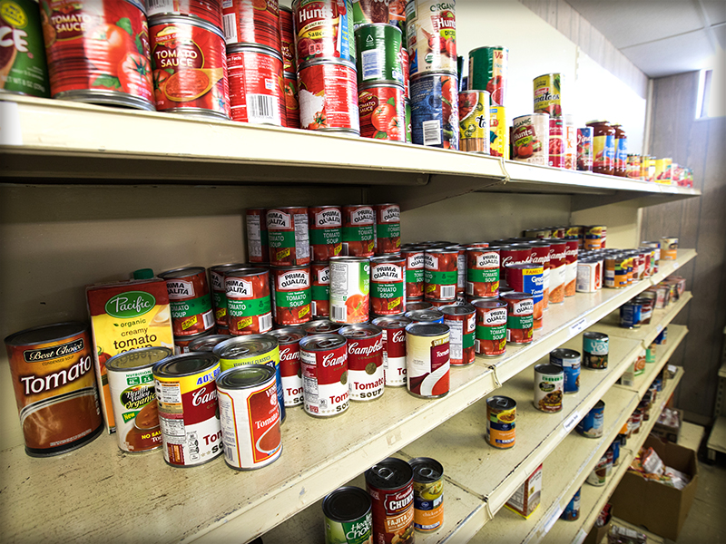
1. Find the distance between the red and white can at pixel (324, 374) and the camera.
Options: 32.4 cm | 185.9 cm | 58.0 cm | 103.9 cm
58.0 cm
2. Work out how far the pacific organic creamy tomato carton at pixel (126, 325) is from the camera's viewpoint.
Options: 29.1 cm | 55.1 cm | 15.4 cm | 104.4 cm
55.1 cm
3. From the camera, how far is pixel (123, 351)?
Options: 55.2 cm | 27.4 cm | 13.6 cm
55.2 cm
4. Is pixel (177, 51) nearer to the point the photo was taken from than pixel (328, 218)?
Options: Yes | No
Yes
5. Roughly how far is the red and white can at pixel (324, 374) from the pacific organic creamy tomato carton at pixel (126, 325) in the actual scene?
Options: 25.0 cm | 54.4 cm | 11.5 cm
25.0 cm
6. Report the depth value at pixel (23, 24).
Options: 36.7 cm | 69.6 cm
36.7 cm
